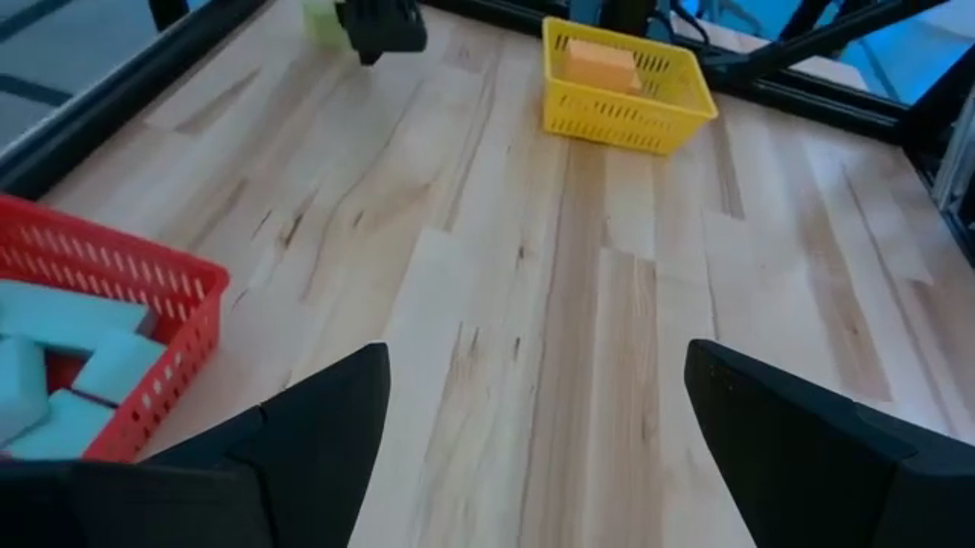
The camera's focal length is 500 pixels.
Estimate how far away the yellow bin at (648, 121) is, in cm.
45.1
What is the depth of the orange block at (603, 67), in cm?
45.0
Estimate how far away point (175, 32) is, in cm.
39.9
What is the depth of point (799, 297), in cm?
38.7
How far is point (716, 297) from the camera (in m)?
0.369
